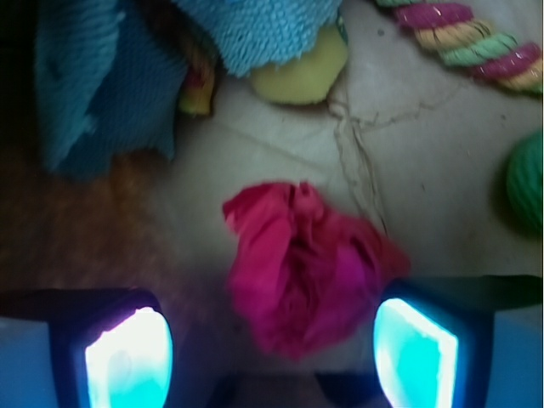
Guess how far pixel column 280, row 144 is from the lens.
A) 24 centimeters B) 12 centimeters
B
Guess how far pixel column 329, row 222 is from the lens.
A) 8 centimeters B) 13 centimeters
A
Guess how far pixel column 120, row 90 is from the lens.
A) 8 centimeters B) 4 centimeters
A
Guess how far pixel column 221, row 195 is from the lens.
A) 128 centimeters B) 28 centimeters C) 60 centimeters D) 13 centimeters
D
Guess how far pixel column 499, row 81 is from the lens.
A) 9 centimeters B) 18 centimeters C) 37 centimeters D) 4 centimeters
A
